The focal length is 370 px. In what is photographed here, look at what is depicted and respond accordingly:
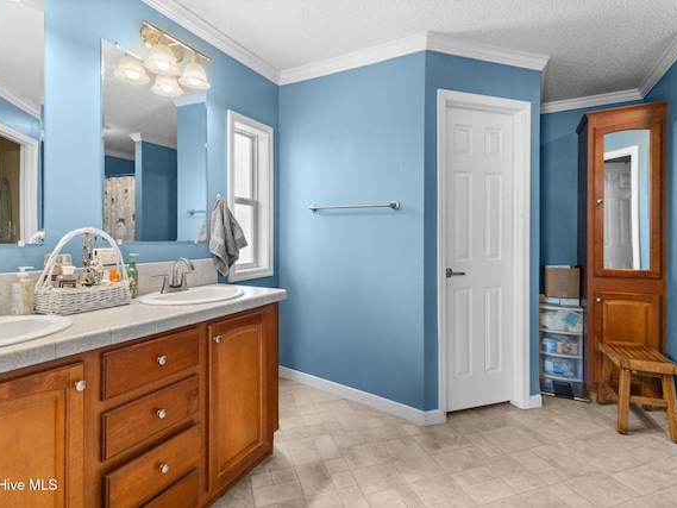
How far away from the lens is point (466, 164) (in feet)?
8.13

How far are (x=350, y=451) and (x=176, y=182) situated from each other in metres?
1.79

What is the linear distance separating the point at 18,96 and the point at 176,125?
0.75 metres

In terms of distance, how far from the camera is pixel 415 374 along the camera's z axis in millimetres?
2386

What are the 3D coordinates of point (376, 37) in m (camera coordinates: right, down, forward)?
(0.24, -1.38, 2.35)

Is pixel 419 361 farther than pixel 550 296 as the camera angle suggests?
No

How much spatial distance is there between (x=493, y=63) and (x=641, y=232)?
5.22ft

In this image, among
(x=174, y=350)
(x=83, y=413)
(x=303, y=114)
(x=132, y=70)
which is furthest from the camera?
(x=303, y=114)

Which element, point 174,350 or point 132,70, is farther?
point 132,70

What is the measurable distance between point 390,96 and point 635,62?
1.79 m

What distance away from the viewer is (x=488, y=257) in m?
2.56

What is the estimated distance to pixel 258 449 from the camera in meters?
1.83

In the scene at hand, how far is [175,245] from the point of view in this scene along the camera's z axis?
81.7 inches

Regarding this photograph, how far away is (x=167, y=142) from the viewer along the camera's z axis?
6.60ft

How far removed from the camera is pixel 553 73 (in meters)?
2.82

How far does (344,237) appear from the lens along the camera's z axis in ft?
8.73

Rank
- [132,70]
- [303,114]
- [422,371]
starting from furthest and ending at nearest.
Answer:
[303,114] → [422,371] → [132,70]

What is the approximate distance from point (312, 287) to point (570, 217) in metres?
2.42

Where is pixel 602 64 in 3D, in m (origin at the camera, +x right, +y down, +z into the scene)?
(1.89, -1.36, 2.69)

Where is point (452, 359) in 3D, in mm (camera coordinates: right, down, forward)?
(764, 710, 2489)

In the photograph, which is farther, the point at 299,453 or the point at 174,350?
the point at 299,453

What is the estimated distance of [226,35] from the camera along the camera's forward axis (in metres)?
2.32

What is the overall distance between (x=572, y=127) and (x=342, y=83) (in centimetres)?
220
